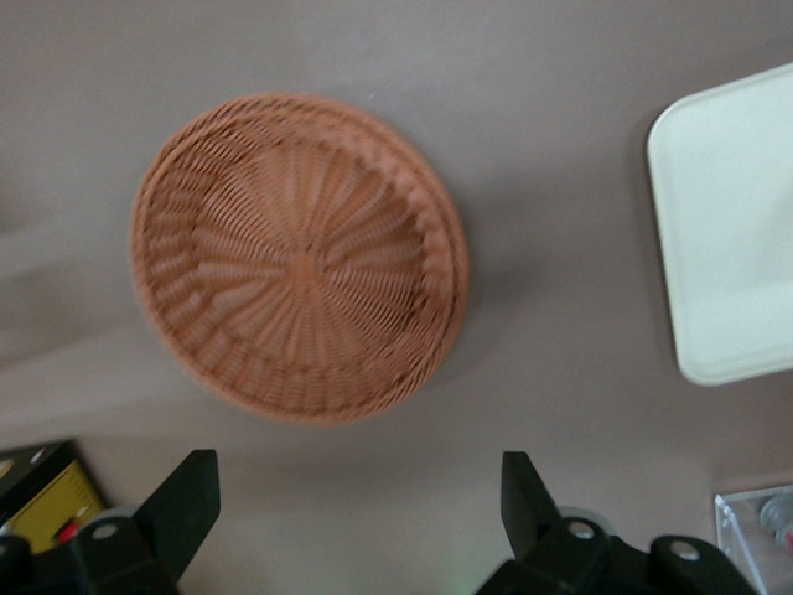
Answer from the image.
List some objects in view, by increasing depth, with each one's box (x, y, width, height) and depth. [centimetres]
1. white plastic tray: [648, 64, 145, 322]; 39.7 cm
2. brown wicker basket: [131, 94, 337, 330]; 44.7 cm
3. black and yellow box: [0, 440, 105, 113]; 51.6 cm
4. clear plastic box: [715, 486, 78, 109]; 52.9 cm

